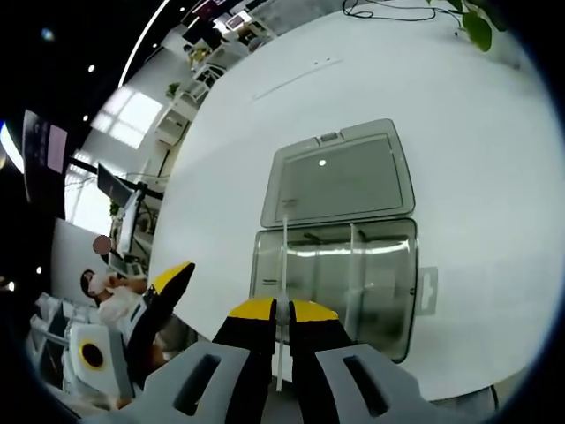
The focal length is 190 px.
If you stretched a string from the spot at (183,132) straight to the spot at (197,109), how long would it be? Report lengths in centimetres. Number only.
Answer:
122.2
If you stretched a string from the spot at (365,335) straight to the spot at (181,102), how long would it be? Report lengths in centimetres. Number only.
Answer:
400.6
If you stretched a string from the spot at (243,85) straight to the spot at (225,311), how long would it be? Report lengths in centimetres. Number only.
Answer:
69.0
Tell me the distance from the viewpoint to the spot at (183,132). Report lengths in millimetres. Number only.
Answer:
3836
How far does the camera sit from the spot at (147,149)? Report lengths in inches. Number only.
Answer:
140.5
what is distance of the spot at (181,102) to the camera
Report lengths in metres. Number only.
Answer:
2.704
